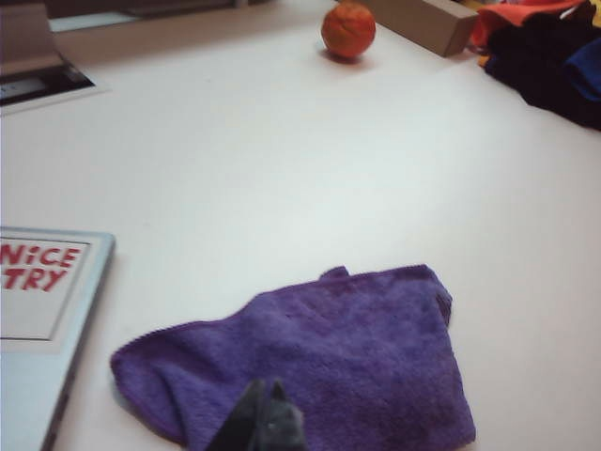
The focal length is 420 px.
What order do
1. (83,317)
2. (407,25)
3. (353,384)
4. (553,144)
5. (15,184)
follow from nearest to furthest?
(353,384), (83,317), (15,184), (553,144), (407,25)

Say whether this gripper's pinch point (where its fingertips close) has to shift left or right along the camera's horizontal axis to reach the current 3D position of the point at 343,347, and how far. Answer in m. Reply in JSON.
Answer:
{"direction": "right", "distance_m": 0.030}

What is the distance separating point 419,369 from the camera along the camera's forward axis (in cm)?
25.1

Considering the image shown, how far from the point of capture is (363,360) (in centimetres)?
25.1

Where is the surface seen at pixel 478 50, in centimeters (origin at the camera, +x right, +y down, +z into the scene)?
(30.3, -31.4, 76.4)

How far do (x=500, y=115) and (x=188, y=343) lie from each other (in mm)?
541

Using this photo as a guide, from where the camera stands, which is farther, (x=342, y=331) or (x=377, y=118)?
(x=377, y=118)

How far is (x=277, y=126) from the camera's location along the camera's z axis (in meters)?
0.487

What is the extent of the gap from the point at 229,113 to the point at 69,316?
0.300 meters

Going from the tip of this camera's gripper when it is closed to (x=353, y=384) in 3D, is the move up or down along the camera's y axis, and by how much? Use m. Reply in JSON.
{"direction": "down", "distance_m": 0.046}

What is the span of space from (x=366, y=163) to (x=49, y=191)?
0.993 ft

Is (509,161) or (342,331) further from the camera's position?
(509,161)

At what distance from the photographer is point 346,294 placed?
0.312 meters

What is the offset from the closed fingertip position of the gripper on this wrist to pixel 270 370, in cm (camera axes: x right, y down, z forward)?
(-1.2, 4.4, 14.9)

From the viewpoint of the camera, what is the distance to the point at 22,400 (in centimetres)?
22.0

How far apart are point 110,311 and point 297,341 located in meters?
0.133

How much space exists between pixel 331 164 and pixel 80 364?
292 mm

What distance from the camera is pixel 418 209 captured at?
0.423 m

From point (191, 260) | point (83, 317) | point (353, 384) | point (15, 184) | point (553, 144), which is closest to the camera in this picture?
point (353, 384)

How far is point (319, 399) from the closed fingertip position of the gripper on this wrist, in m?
0.132

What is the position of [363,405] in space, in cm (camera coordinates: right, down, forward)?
(2.9, 9.2, 22.1)

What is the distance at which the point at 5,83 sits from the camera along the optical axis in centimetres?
45.8

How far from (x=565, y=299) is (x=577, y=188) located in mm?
195

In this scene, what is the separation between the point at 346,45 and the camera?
61.9 centimetres

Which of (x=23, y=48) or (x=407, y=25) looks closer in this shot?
(x=23, y=48)

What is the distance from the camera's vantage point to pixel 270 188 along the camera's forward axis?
0.407 metres

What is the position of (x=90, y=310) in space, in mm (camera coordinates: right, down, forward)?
(-137, 53, 269)
